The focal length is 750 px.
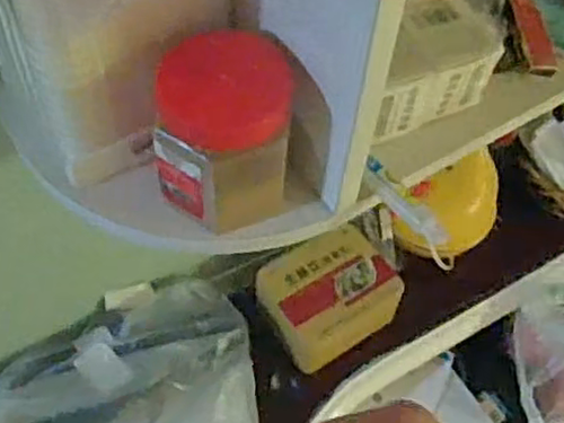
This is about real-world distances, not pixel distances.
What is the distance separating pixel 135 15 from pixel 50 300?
0.62 m

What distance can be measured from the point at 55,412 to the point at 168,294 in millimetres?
181

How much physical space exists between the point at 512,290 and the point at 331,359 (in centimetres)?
25.5

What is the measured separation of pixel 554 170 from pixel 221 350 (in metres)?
0.49

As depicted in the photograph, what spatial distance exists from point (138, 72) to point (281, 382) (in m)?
0.54

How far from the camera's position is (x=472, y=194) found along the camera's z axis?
93.7 centimetres

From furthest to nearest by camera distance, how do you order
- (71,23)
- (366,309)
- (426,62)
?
1. (366,309)
2. (426,62)
3. (71,23)

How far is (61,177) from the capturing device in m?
0.45

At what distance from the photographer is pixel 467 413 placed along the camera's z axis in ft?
3.11

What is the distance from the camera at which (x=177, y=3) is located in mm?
413

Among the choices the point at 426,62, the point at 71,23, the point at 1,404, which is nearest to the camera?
the point at 71,23

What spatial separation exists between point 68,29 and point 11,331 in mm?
626

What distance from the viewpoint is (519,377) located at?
95.0 cm

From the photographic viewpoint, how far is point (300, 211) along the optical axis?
456mm

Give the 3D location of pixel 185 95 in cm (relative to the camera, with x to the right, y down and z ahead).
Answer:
(-5.1, -6.1, 39.5)

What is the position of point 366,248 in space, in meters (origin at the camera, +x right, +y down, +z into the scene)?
(0.101, 0.045, 0.905)

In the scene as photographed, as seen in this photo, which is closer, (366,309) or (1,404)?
(1,404)

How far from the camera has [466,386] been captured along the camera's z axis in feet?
3.18

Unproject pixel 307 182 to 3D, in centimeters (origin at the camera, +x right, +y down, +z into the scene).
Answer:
(1.5, -1.8, 45.5)

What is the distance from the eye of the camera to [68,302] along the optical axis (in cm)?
96.1

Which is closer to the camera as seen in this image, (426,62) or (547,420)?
(426,62)

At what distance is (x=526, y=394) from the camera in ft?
3.09

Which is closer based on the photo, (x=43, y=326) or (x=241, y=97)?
(x=241, y=97)
